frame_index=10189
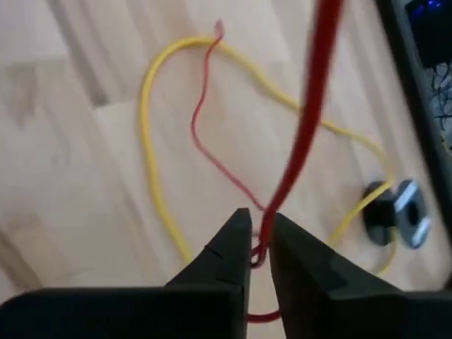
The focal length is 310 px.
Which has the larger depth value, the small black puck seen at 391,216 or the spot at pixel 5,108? small black puck seen at 391,216
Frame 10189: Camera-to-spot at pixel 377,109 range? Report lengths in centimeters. 33.8
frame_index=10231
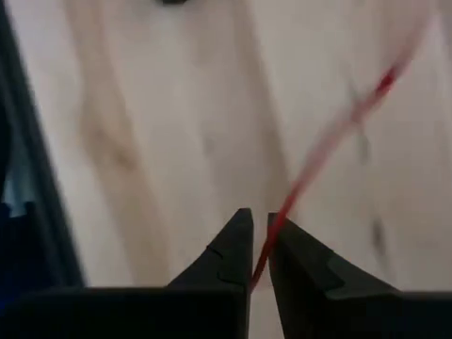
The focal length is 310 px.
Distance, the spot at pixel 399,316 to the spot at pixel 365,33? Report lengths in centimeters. 15.5
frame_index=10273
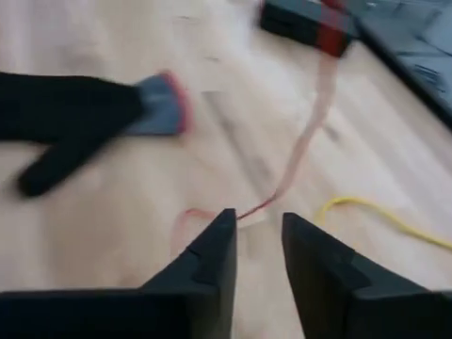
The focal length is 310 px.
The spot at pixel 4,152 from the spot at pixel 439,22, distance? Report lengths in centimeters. 426.3
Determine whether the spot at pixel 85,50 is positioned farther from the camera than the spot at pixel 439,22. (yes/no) No
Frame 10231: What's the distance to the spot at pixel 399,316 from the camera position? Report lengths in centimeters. 3.7
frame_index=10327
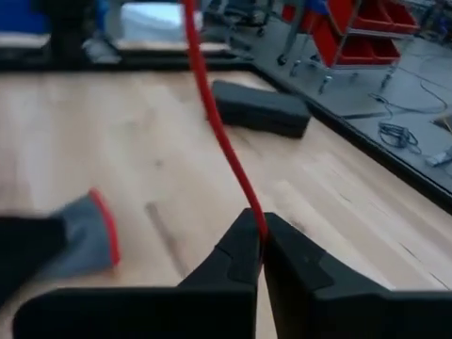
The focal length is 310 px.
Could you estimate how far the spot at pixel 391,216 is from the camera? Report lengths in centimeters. 36.1
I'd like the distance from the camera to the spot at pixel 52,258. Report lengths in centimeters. 22.3
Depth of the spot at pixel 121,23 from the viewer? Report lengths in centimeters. 152.4
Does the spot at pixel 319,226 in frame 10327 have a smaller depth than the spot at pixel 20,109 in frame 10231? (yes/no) No
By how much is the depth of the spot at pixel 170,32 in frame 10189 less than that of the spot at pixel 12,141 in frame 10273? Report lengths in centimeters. 3.7
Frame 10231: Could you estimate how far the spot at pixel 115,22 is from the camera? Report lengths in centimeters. 17.5
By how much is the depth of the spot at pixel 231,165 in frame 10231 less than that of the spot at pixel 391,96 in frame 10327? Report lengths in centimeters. 305.4
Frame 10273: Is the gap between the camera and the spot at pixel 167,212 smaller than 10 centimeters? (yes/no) No
